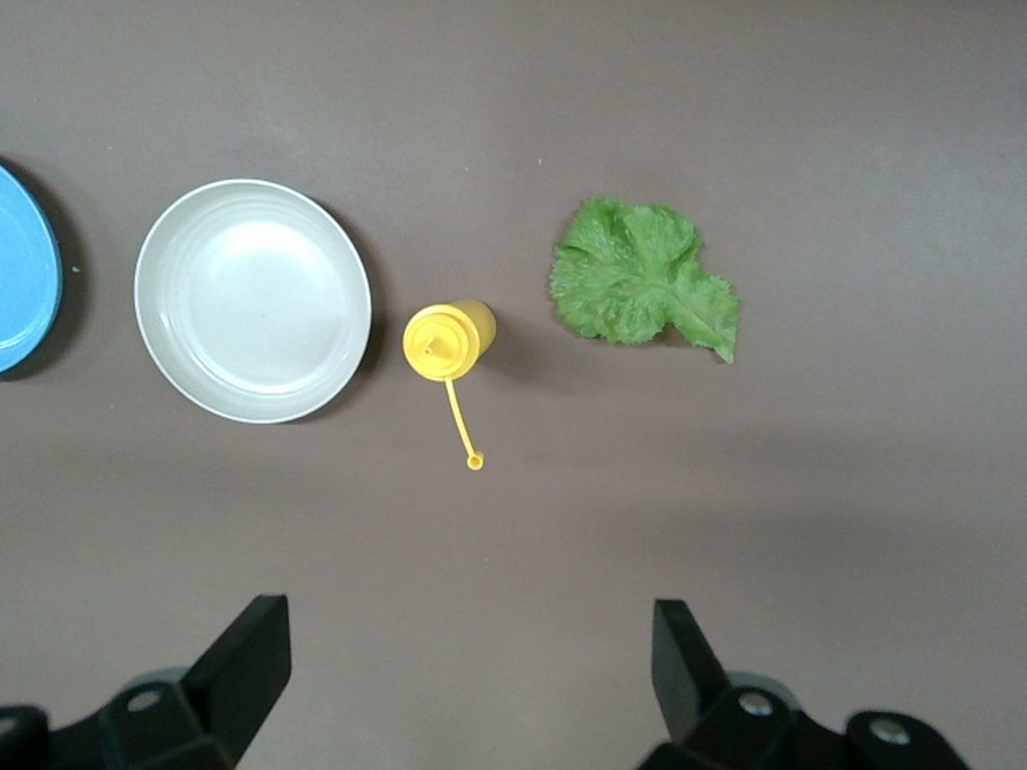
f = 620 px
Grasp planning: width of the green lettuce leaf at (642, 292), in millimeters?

145 mm

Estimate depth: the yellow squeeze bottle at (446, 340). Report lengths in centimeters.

37.2 cm

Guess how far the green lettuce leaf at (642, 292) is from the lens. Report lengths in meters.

0.492 m

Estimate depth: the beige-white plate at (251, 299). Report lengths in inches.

20.6 in

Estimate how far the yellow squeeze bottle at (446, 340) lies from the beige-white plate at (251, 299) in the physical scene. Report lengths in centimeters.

24.3 cm

